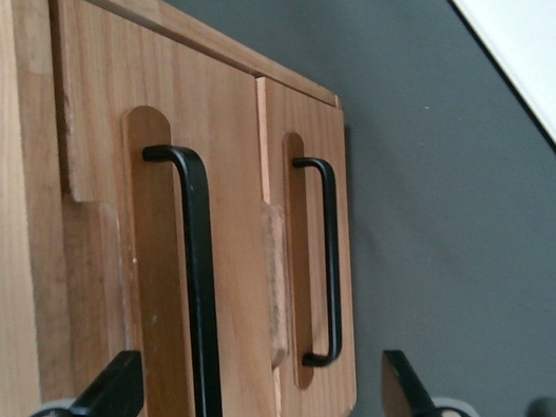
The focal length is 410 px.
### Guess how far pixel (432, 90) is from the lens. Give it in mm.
around 384 mm

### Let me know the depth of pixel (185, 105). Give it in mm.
around 226 mm

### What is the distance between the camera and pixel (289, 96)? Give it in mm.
around 323 mm

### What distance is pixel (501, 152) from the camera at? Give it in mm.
around 356 mm

